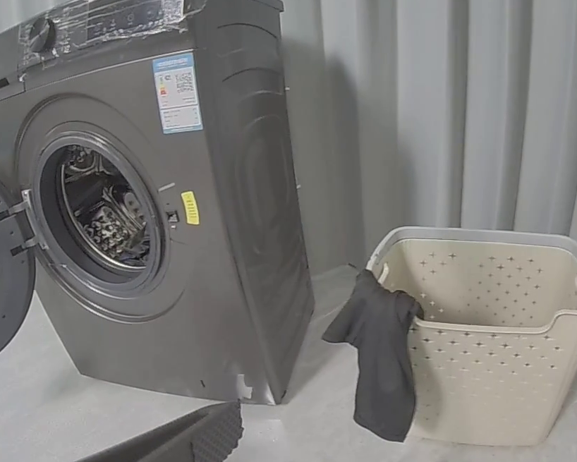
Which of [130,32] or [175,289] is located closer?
[130,32]

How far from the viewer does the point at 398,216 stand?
115.9 cm

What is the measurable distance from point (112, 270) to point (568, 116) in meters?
1.24

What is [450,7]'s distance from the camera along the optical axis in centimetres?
78.8

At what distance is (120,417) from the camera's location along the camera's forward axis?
0.84 meters

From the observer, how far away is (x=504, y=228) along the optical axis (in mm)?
1041

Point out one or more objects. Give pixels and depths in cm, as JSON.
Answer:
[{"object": "laundry basket", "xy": [496, 343], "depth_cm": 46.4}]

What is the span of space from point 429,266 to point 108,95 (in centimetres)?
66.4

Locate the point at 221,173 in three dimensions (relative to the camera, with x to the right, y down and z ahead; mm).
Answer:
(-106, -88, 581)

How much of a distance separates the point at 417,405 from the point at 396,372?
16.9 cm

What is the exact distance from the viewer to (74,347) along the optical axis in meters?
0.91

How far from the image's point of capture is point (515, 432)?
1.722 ft

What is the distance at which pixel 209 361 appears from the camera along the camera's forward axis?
0.77 meters

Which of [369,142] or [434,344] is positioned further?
[369,142]

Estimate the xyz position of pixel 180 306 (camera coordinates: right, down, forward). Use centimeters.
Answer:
(-21.0, 14.2, 71.6)

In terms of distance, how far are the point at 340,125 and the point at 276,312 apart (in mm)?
574

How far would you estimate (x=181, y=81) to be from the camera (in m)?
0.52

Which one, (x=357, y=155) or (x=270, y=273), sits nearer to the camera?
(x=270, y=273)
